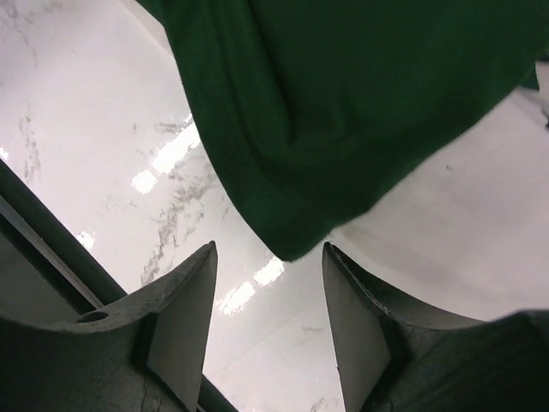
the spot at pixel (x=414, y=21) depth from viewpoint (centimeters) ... 14.7
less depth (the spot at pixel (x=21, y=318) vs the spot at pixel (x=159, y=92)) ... spot at pixel (x=159, y=92)
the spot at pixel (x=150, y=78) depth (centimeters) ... 18.9
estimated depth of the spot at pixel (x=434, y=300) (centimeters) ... 19.2
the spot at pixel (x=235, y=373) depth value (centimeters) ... 22.1
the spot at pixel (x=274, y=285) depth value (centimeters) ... 20.6
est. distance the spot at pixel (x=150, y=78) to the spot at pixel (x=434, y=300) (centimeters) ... 20.6
